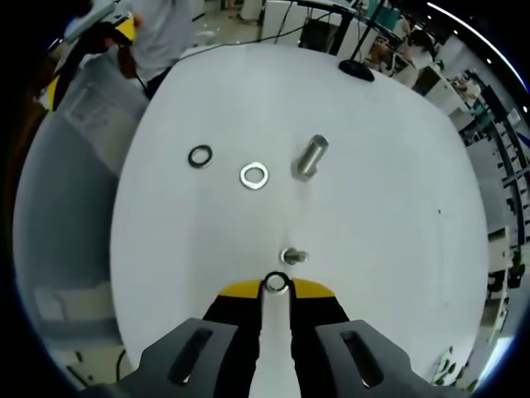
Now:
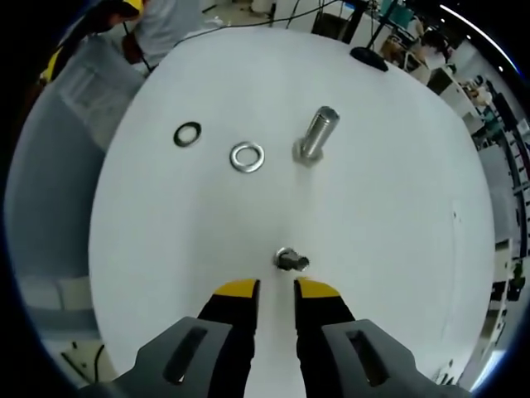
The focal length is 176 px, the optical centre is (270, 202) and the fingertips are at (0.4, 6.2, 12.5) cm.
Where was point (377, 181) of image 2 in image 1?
[364, 188]
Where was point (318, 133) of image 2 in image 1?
[312, 156]
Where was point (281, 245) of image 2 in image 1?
[285, 246]
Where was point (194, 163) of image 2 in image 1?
[207, 183]
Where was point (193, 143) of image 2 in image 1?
[206, 164]
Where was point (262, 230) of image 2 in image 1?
[268, 235]
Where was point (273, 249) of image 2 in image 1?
[278, 250]
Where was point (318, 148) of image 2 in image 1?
[313, 166]
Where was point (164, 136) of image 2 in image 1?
[178, 158]
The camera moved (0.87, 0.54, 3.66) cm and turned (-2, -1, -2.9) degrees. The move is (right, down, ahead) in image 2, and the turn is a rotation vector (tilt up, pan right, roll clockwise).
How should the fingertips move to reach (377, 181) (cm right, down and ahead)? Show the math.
Match in image 1: (364, 188)
Lens distortion: too large to triangulate
Depth ~ 18.1 cm
Right of the camera ~ 12.7 cm
Down from the camera ~ -2.6 cm
From the fingertips = (right, down, depth) - fingertips = (12.7, -2.6, 18.1) - (0.4, 6.2, 12.5) = (12.3, -8.8, 5.6) cm
Between the fingers? no
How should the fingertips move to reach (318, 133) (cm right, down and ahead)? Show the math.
Match in image 1: (312, 156)
Lens distortion: too large to triangulate
Depth ~ 13.2 cm
Right of the camera ~ 3.9 cm
Down from the camera ~ -5.6 cm
From the fingertips = (right, down, depth) - fingertips = (3.9, -5.6, 13.2) - (0.4, 6.2, 12.5) = (3.5, -11.8, 0.7) cm
Between the fingers? no
